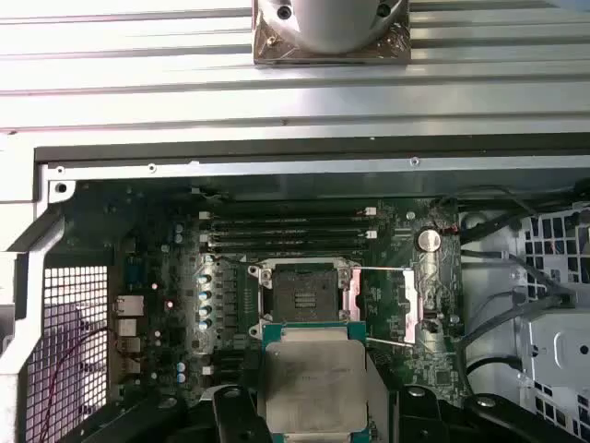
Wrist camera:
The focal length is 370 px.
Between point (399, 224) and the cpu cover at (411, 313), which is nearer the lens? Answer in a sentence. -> That's the cpu cover at (411, 313).
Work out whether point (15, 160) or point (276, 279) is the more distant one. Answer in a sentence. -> Point (276, 279) is more distant.
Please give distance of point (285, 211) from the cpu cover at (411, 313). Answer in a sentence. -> It's about 139 mm.
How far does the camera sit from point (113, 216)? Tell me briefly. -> About 265 mm from the camera.
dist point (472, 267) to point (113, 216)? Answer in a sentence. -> I'd say 315 mm.
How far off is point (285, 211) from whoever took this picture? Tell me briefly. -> Approximately 337 mm.
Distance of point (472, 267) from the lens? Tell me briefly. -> About 346 mm.
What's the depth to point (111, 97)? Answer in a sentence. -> It's about 376 mm away.
